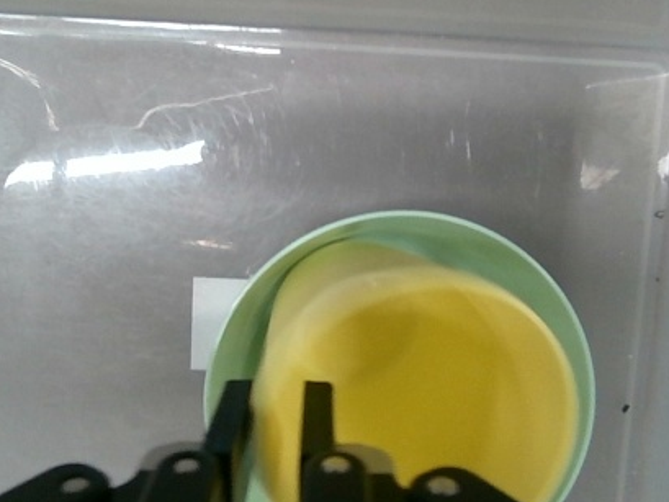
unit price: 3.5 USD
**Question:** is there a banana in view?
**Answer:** no, no banana

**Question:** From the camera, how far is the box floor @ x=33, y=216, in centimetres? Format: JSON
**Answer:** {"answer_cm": 23.2}

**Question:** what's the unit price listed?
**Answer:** The unit price is 3.5 USD.

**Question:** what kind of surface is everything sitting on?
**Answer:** clear plastic bin, greyish bottom

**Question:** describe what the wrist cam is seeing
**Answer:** A black gripper is over a yellow cup sitting inside a light green cup or bowl, in a clear plastic bin.

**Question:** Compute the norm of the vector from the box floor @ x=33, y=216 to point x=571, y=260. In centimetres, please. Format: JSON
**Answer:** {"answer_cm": 20.3}

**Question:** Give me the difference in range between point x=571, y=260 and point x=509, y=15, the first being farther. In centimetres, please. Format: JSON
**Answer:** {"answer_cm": 4.2}

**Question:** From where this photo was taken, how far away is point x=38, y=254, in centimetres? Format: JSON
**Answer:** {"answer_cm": 23.4}

